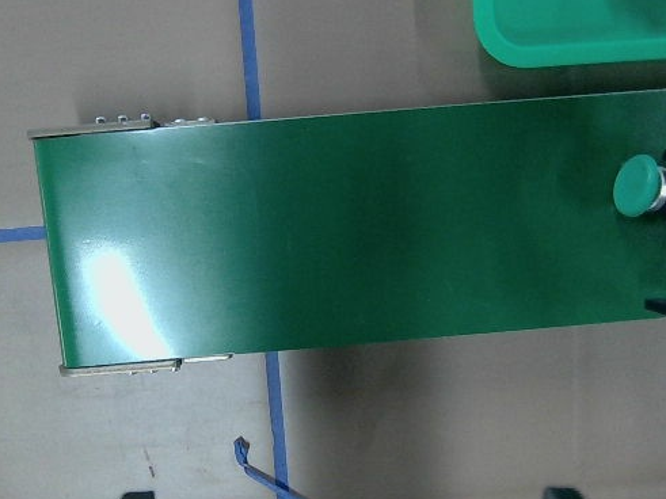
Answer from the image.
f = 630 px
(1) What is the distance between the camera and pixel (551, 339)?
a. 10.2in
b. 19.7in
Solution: b
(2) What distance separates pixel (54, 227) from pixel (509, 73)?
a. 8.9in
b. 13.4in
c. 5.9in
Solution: b
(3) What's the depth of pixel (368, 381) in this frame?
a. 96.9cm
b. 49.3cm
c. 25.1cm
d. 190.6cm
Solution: b
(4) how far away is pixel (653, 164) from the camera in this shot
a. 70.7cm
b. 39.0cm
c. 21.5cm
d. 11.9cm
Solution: b
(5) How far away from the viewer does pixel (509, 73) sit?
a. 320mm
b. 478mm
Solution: b
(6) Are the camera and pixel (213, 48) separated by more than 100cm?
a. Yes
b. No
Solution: b
